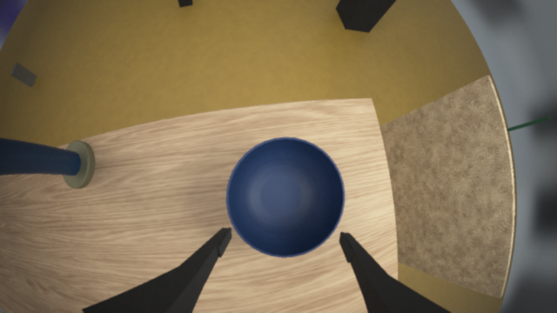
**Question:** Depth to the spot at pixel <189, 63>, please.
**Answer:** 1162 mm.

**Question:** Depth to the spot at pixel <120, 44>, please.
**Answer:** 1089 mm.

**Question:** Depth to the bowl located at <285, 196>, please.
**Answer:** 313 mm.

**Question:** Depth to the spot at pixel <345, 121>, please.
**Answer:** 355 mm.

